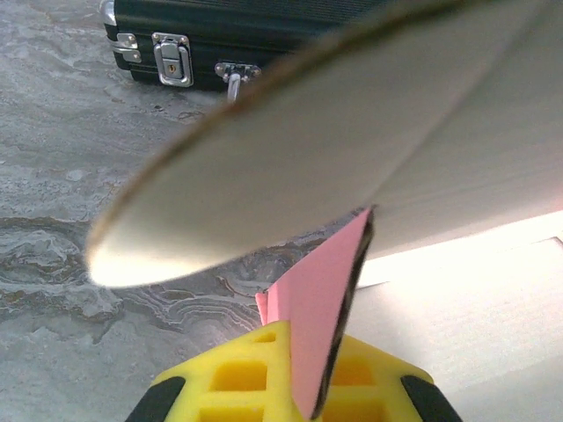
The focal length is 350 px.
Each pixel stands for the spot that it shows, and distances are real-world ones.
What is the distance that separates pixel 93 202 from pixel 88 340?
88 mm

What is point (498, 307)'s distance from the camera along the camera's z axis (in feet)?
0.631

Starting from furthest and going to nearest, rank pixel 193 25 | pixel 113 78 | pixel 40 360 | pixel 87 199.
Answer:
pixel 113 78 > pixel 193 25 > pixel 87 199 > pixel 40 360

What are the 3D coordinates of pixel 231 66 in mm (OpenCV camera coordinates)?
(-41, -110, 260)

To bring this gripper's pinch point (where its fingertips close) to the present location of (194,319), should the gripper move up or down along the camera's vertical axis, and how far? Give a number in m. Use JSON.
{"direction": "down", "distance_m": 0.020}

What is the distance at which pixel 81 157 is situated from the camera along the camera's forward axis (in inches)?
9.31

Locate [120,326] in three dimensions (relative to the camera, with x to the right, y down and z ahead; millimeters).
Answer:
(-82, 57, 170)

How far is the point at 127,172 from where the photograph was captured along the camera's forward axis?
0.231 meters

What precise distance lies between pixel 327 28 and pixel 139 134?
6.18 inches

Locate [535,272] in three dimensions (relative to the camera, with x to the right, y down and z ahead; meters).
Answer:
(0.152, 0.037, 0.207)

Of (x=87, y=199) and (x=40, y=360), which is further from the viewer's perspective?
(x=87, y=199)

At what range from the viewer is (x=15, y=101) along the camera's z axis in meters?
0.266

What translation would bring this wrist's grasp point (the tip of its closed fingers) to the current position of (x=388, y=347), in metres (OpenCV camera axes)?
(0.051, 0.034, 0.081)

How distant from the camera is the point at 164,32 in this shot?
0.811 feet

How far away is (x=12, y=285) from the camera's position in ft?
0.586

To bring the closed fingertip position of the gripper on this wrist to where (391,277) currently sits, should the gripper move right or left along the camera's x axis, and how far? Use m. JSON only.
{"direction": "right", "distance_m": 0.060}

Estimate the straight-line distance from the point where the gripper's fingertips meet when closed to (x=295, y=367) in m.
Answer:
0.028

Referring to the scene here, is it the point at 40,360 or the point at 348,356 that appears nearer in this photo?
the point at 348,356

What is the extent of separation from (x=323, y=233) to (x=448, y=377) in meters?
0.099

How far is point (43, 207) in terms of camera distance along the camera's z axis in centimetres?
20.9

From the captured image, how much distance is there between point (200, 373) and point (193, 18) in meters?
0.250

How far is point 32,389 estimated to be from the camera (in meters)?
0.151

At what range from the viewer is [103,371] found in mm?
158

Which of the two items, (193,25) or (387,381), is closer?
(387,381)

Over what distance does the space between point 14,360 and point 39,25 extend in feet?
1.094

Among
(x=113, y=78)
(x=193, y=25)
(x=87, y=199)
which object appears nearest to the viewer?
(x=87, y=199)

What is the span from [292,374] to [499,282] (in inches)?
7.34
